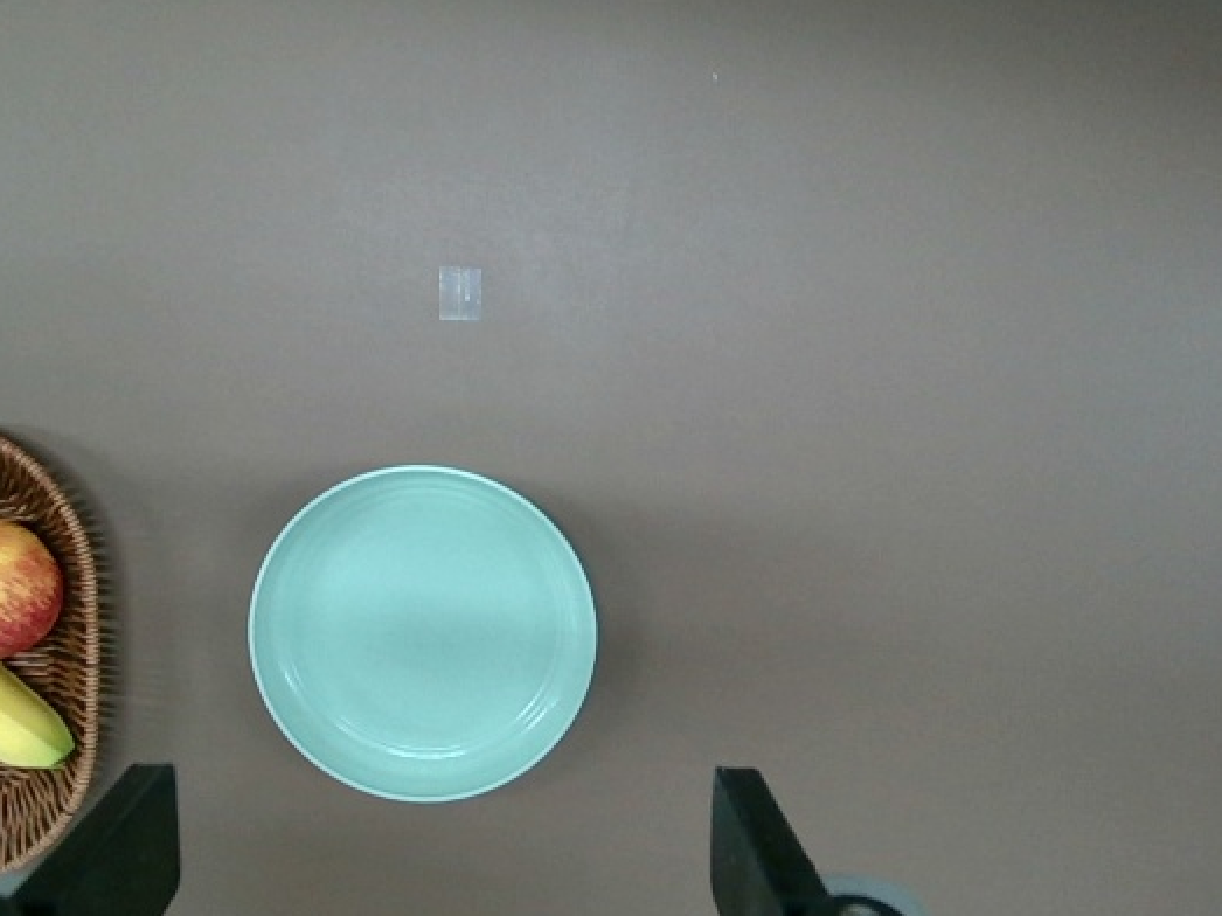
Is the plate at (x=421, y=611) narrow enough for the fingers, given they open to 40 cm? yep
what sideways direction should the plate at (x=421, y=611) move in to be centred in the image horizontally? right
